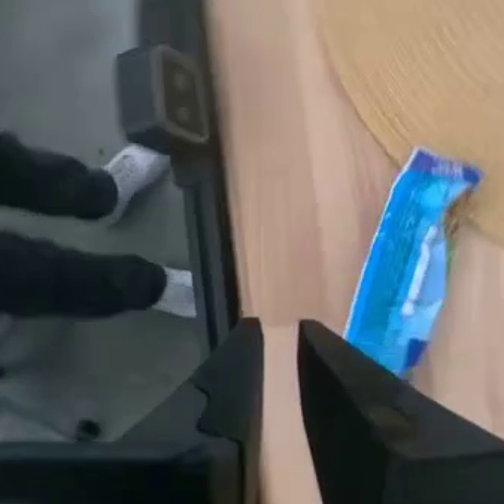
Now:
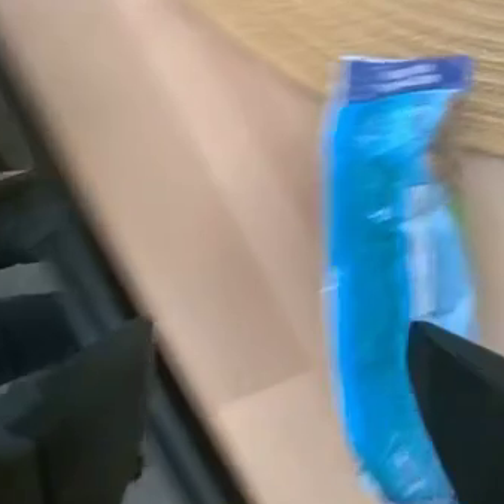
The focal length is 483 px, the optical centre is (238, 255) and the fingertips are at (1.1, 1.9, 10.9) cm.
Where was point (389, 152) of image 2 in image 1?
[424, 203]
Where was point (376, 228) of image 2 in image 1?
[403, 240]
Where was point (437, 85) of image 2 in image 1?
[461, 180]
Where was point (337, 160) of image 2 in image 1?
[395, 198]
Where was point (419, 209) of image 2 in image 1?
[430, 239]
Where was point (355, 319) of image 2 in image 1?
[374, 285]
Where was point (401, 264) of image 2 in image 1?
[410, 266]
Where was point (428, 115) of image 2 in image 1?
[452, 192]
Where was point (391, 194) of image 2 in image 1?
[418, 224]
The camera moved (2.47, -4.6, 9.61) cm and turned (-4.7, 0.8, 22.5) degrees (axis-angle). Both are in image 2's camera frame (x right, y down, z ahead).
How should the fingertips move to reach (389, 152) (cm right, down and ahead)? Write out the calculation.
Same point in image 1: (424, 203)
Lens distortion: small
Corrected for the turn = (424, 203) rotated by (4.7, -0.8, -22.5) degrees = (378, 97)
Parallax in y = 97 - 152 = -55 px
Pixels from centre = 97 - 255 = -158 px
Depth = (focal length × move down - pixels from centre × move ahead) / parallax = (483 × (-4.6) - (-158) × 9.61) / (-55) = (-2221.8 - (-1518.38)) / (-55) = -703.42 / (-55) = 12.8 cm
Right of the camera = (x - centre x) × depth / focal length = (389 - 238) × 12.8 / 483 = 4.0 cm
Down from the camera = (y - centre y) × depth / focal length = (152 - 255) × 12.8 / 483 = -2.7 cm
Offset = (right, down, depth) - fingertips = (4.0, -2.7, 12.8) - (1.1, 1.9, 10.9) = (2.9, -4.6, 1.9) cm
If I closed now, would that point be between the fingertips? no
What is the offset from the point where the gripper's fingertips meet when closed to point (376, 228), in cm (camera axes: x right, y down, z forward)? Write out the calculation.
Same point in image 1: (403, 240)
Lens distortion: small
Corrected for the turn = (403, 240) rotated by (4.7, -0.8, -22.5) degrees = (371, 140)
Parallax in y = 140 - 228 = -88 px
Pixels from centre = 140 - 255 = -115 px
Depth = (focal length × move down - pixels from centre × move ahead) / parallax = (483 × (-4.6) - (-115) × 9.61) / (-88) = (-2221.8 - (-1105.15)) / (-88) = -1116.65 / (-88) = 12.7 cm
Right of the camera = (x - centre x) × depth / focal length = (376 - 238) × 12.7 / 483 = 3.6 cm
Down from the camera = (y - centre y) × depth / focal length = (228 - 255) × 12.7 / 483 = -0.7 cm
Offset = (right, down, depth) - fingertips = (3.6, -0.7, 12.7) - (1.1, 1.9, 10.9) = (2.5, -2.6, 1.8) cm
If I closed now, would that point be between the fingertips? no
